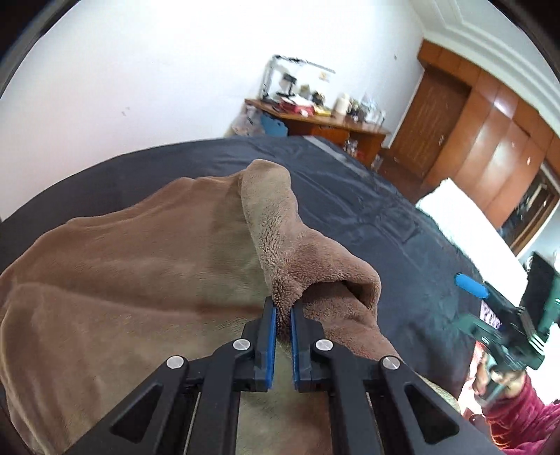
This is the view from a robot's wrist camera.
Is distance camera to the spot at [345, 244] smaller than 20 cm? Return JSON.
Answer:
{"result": false}
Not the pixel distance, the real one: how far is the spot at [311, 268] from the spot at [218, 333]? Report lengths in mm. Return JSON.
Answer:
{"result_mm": 110}
